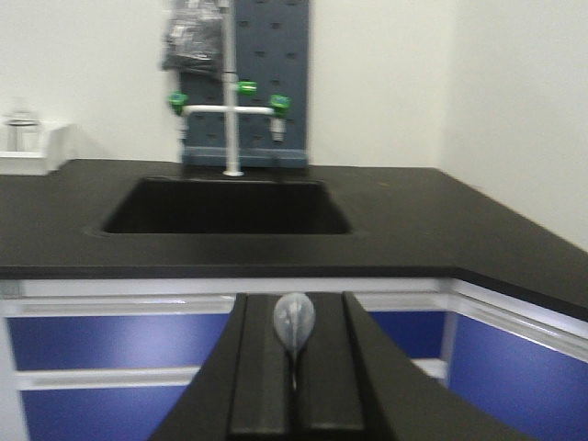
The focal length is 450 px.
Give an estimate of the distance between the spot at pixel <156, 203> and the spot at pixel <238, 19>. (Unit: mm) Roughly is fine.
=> Around 562 mm
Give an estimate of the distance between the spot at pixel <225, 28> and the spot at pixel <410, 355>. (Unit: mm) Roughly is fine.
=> Around 908 mm
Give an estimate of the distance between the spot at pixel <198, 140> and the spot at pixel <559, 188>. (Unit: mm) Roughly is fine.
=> Around 954 mm
